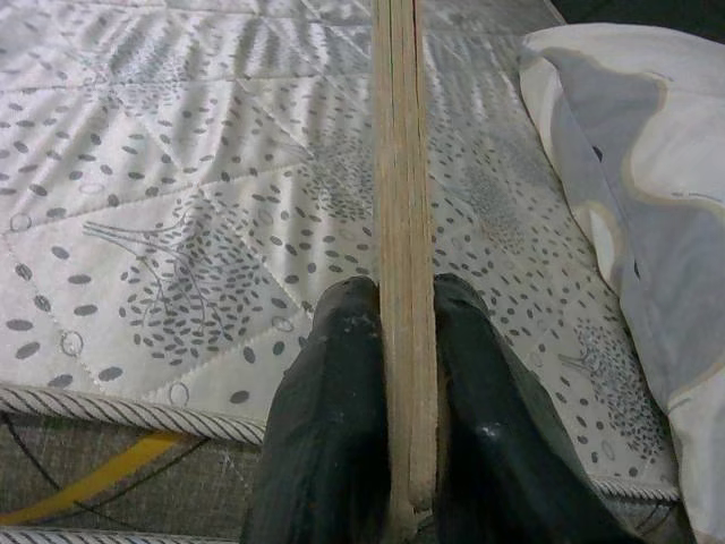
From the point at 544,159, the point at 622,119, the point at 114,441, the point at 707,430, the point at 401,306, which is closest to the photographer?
the point at 401,306

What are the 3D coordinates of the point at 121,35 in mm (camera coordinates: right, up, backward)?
(-182, 176, -345)

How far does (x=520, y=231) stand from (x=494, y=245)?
4.8 centimetres

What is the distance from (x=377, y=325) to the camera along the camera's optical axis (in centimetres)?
6.8

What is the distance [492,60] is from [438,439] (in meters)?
0.73

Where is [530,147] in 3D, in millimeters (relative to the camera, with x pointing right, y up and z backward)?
(195, 144, -539)

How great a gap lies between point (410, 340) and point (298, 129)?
32.7 cm

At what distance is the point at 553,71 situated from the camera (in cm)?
56.7

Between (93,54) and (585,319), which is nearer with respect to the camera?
(93,54)

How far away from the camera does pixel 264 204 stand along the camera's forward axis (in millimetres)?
294

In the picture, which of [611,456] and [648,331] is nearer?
[611,456]

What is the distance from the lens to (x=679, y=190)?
0.37m

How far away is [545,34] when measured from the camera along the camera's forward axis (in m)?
0.62

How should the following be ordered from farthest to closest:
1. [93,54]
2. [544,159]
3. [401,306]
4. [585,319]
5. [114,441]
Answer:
[544,159]
[585,319]
[93,54]
[114,441]
[401,306]

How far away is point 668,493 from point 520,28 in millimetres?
847

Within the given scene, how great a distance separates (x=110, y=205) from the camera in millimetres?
246

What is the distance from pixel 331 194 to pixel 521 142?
1.023 feet

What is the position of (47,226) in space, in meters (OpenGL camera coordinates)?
(-0.155, 0.022, -0.224)

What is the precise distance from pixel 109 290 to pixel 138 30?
0.822 ft

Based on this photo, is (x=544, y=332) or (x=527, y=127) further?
(x=527, y=127)

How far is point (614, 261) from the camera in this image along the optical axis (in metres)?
0.41

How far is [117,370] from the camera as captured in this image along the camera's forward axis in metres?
0.20

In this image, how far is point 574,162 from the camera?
489 millimetres
